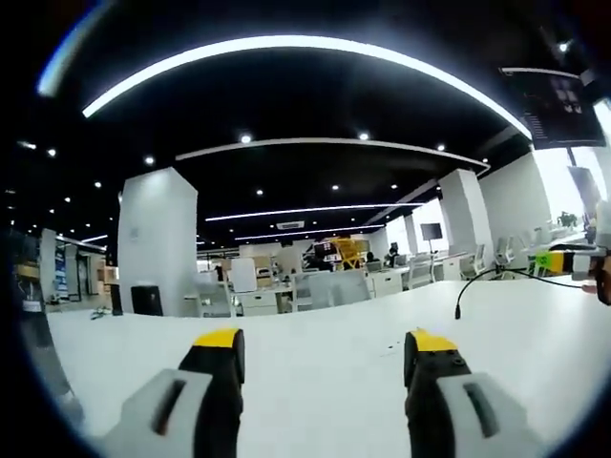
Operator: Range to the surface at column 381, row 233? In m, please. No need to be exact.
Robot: 5.68 metres.
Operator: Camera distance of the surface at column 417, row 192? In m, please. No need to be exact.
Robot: 5.11 metres.
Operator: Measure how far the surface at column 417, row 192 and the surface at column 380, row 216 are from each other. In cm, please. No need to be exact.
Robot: 129 centimetres.
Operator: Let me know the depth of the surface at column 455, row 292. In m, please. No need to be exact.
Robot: 0.72 metres.
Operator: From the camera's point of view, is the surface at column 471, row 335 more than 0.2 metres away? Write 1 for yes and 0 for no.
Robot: 1
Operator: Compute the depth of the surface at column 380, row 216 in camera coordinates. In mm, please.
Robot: 5479 millimetres.
